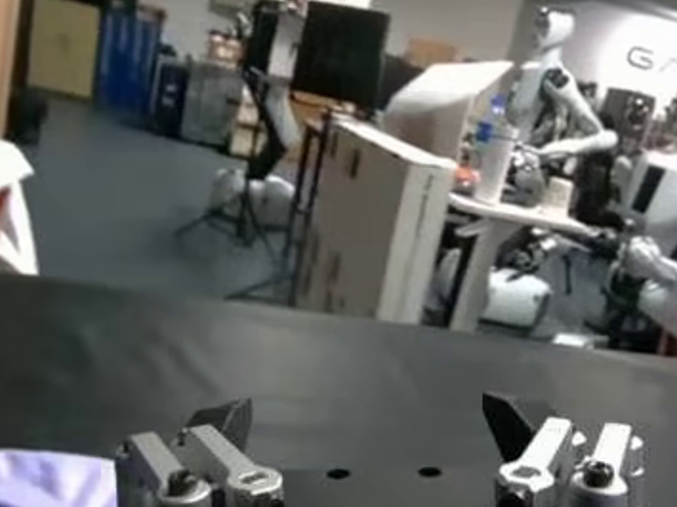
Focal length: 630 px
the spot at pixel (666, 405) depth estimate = 0.61 metres
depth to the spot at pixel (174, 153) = 5.32 metres
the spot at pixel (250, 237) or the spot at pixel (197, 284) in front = The spot at pixel (197, 284)
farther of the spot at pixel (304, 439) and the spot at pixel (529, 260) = The spot at pixel (529, 260)
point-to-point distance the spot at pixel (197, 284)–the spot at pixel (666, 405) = 2.33 metres
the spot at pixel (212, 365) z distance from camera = 0.49 metres
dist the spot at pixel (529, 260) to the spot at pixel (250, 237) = 1.77 metres
